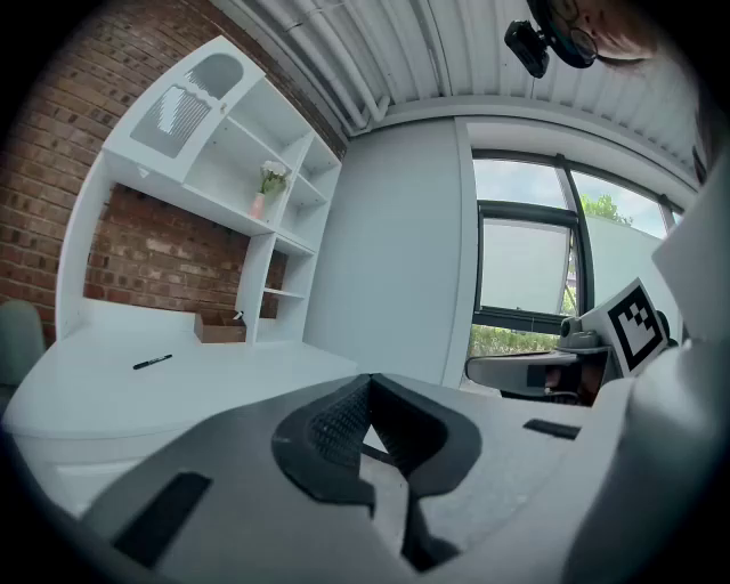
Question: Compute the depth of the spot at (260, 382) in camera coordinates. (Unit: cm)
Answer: The depth is 40.1 cm.

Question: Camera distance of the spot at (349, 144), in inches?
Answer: Somewhere near 59.0 in.

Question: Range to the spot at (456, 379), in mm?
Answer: Roughly 815 mm from the viewpoint.

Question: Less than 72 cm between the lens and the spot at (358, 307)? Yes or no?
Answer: No

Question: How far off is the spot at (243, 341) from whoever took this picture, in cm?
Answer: It's 65.9 cm away.

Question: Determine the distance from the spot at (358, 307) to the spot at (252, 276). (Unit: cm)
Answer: approx 65.3 cm

